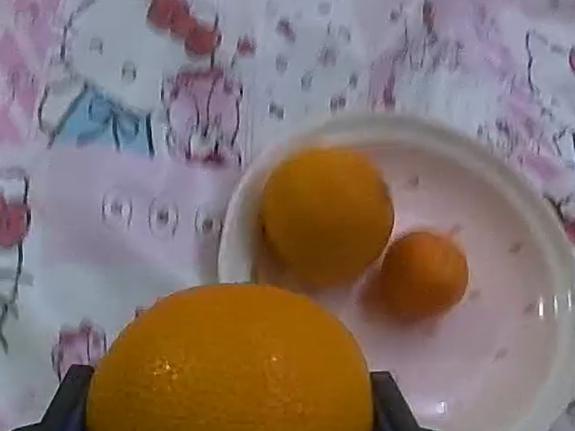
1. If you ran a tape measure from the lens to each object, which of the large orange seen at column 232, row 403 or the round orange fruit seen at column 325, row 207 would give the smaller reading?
the large orange
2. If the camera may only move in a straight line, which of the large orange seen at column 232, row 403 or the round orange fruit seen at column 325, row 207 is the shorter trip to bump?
the large orange
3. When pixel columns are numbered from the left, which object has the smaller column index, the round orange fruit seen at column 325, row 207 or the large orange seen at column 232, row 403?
the large orange
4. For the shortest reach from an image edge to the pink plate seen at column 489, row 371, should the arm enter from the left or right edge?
right
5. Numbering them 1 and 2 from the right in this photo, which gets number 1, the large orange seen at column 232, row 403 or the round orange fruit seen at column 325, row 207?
the round orange fruit
